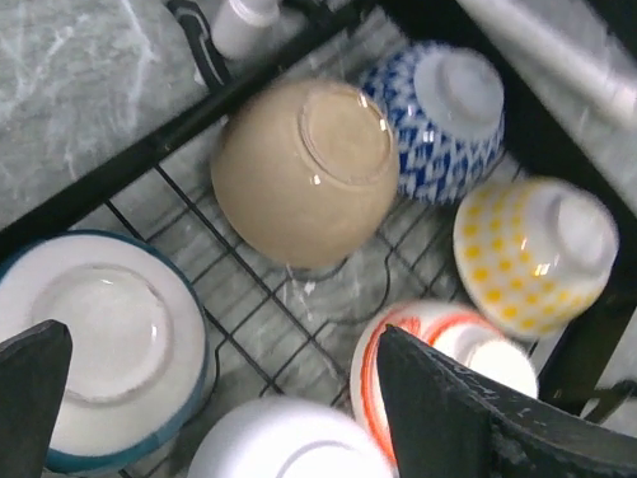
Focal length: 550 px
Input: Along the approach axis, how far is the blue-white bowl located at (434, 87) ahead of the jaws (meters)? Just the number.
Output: 0.232
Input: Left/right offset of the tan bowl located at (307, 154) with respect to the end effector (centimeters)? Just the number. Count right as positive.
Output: +3.7
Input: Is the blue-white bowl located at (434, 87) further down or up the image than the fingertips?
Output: Up.
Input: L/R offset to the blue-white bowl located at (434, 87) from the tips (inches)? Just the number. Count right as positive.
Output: +4.9
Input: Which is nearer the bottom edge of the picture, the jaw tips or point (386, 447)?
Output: Point (386, 447).
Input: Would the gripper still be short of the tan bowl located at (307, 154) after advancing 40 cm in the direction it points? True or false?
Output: False.
